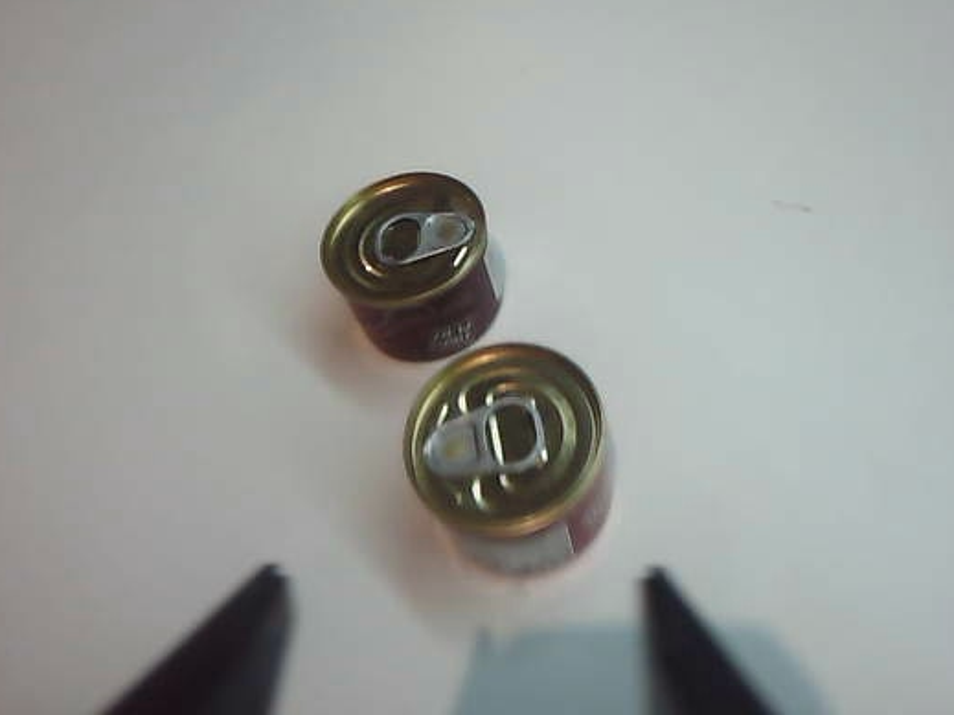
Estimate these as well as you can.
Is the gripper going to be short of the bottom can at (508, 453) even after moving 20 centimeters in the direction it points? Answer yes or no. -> No
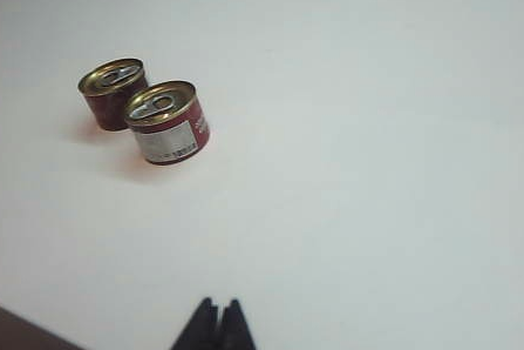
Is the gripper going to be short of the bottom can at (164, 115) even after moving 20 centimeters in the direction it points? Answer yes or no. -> Yes
